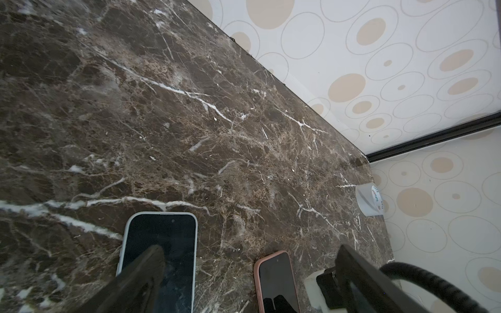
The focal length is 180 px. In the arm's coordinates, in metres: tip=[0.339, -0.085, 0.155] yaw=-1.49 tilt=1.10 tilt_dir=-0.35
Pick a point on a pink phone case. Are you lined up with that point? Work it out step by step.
Pink phone case: at (282, 251)
Where the gripper would land if it went straight down: (168, 253)
Error right in the image ≈ 0.182 m
Error up in the image ≈ 0.001 m
Image right, in the arm's axes = (cos(yaw), sin(yaw)) = (cos(-1.49), sin(-1.49)) = (0.081, -0.997)
Image up, in the arm's axes = (-sin(yaw), cos(yaw)) = (0.997, 0.081)
Move = error right * image right + error up * image up = 0.182 * (0.081, -0.997) + 0.001 * (0.997, 0.081) = (0.016, -0.181) m
Target = tip + move = (0.339, -0.085) + (0.016, -0.181) = (0.355, -0.266) m
Distance to move = sqrt(0.016^2 + (-0.181)^2) = 0.182 m
Lined up (within 0.02 m)? 0.182 >= 0.02, so no
